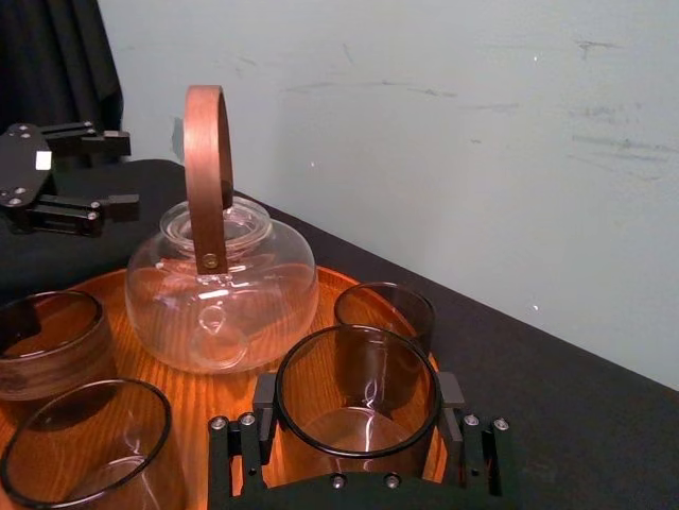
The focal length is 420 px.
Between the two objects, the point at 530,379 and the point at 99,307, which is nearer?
the point at 99,307

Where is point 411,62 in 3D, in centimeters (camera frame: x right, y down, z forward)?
(6.3, -18.2, 38.0)

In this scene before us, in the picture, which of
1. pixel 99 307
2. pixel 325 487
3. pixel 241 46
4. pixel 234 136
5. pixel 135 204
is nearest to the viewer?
pixel 325 487

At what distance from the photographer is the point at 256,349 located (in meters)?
0.28

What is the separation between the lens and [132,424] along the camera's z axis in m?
0.23

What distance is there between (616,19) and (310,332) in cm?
30.3

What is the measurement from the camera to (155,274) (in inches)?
11.03

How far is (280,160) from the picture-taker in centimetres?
55.8

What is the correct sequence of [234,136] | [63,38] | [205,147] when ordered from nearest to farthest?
[205,147]
[234,136]
[63,38]

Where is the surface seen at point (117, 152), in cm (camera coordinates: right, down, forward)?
(-18.3, -8.9, 33.9)

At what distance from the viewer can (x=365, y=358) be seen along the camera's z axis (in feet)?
0.66

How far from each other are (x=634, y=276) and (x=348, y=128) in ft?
0.99

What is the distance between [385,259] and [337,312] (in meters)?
0.21

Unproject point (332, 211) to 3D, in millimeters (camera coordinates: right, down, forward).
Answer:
(-11, -61, 517)

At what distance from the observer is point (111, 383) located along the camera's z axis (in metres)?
0.21

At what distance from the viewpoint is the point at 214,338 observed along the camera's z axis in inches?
10.52

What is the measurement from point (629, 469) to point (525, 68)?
11.00 inches

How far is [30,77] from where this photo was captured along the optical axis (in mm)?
797

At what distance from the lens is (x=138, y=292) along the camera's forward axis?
0.28m

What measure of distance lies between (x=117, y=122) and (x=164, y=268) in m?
0.78

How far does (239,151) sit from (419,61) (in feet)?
1.09

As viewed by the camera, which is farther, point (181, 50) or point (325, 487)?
point (181, 50)
